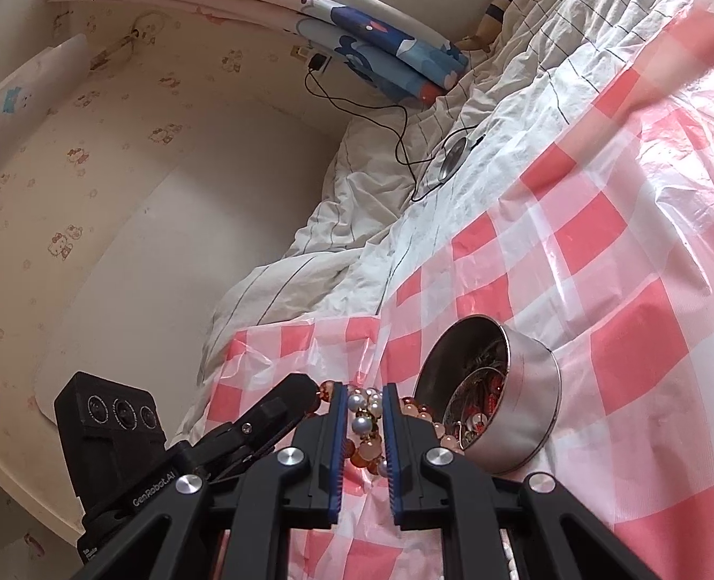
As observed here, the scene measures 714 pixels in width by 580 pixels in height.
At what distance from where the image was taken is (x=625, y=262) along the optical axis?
14.9 cm

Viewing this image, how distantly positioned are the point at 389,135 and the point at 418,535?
2.779 ft

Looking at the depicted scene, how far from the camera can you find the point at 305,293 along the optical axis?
23.38 inches

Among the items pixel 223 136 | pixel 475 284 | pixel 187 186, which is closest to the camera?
pixel 475 284

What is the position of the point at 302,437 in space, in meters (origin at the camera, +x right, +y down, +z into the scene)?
(-0.016, 0.043, 0.089)

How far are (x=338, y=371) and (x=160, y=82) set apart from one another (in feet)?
4.661

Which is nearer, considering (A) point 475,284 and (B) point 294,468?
(B) point 294,468

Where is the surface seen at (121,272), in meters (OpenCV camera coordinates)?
(-0.651, -0.061, 0.741)

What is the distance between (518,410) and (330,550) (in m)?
0.230

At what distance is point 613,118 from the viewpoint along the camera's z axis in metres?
0.185

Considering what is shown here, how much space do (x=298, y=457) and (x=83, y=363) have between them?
889 millimetres

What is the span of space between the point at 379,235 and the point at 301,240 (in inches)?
6.99

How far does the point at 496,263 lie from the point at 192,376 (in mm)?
751

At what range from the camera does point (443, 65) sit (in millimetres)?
681

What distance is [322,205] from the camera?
78.5cm

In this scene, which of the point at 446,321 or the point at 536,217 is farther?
the point at 446,321

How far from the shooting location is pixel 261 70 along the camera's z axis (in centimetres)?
105.4

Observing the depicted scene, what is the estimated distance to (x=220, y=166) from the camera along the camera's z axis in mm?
989

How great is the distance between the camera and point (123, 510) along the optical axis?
8.6 cm

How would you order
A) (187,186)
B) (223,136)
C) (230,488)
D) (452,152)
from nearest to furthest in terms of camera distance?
(230,488)
(452,152)
(187,186)
(223,136)

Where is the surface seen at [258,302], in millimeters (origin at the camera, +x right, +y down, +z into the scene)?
(-173, 20, 560)

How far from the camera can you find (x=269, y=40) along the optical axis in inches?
37.03

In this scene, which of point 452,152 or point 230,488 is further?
point 452,152
